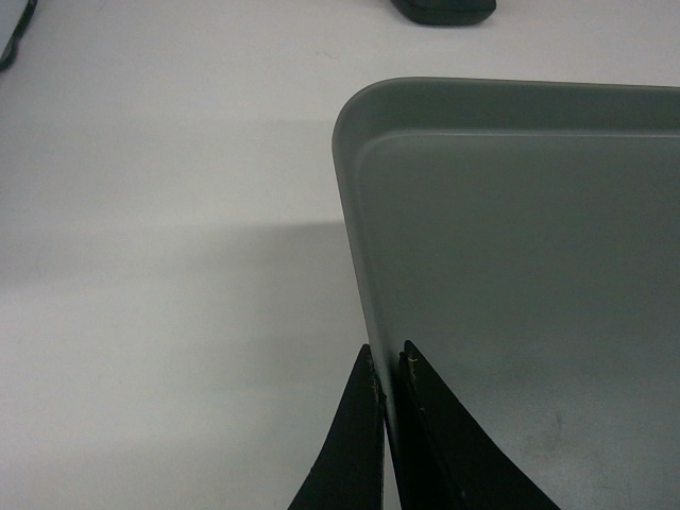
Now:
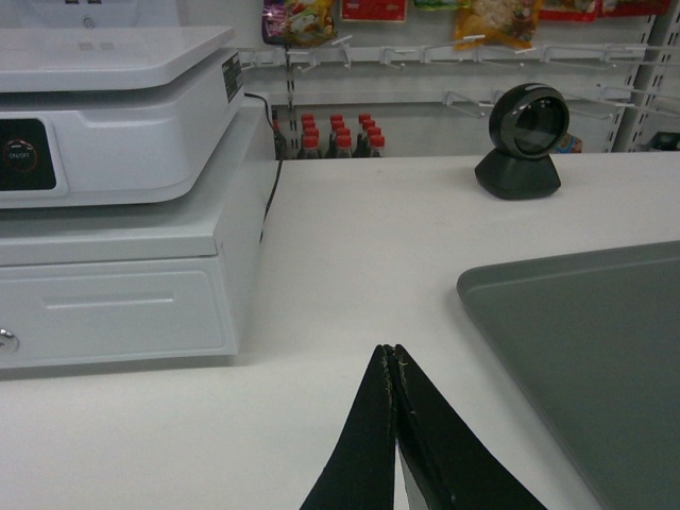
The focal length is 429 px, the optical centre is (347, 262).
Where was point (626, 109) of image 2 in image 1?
out of view
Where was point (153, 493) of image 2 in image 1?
out of view
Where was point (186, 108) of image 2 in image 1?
out of view
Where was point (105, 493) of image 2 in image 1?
out of view
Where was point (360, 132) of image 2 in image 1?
out of view
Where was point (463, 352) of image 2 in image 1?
[326, 273]
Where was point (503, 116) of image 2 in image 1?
out of view
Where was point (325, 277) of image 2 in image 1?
[120, 137]
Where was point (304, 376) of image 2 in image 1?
[39, 330]
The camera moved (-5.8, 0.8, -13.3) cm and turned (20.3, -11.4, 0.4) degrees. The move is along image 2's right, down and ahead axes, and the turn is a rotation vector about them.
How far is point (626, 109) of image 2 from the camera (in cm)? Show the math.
Same point in image 1: out of view, so can't triangulate
Depth ≈ 119.3 cm
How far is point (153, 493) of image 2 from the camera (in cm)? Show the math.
Same point in image 1: out of view, so can't triangulate
Depth ≈ 23.2 cm
